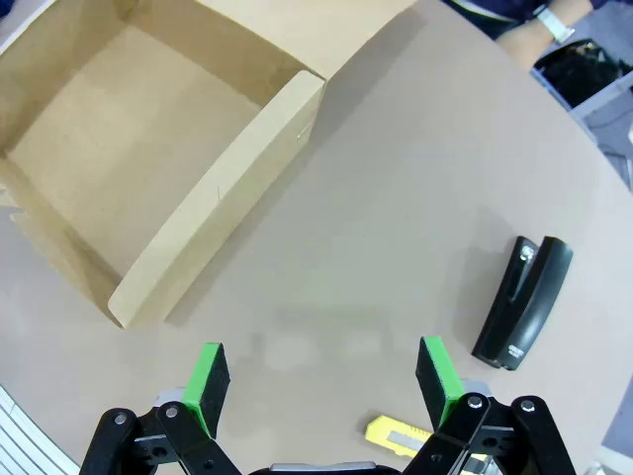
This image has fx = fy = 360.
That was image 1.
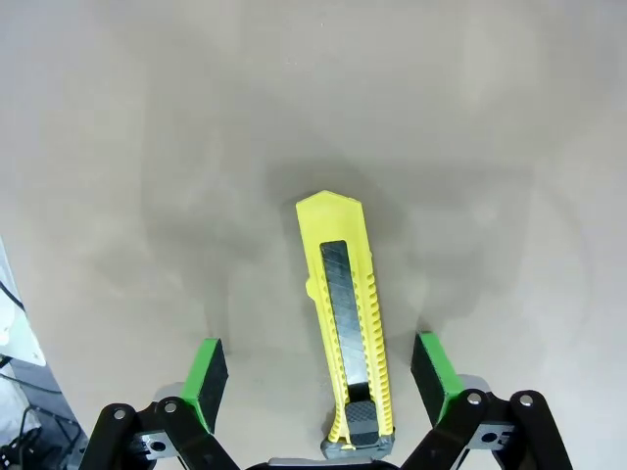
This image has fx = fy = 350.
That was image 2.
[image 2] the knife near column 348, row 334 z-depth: 13.6 cm
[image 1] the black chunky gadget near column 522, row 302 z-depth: 25.2 cm
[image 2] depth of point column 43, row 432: 179.3 cm
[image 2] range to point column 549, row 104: 10.8 cm
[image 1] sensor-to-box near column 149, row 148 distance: 26.0 cm
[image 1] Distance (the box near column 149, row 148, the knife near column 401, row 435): 30.3 cm
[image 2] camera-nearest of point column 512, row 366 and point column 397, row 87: point column 397, row 87
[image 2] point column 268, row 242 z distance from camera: 13.6 cm
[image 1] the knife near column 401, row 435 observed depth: 24.9 cm
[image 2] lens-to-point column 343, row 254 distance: 12.4 cm
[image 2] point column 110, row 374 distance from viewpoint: 17.2 cm
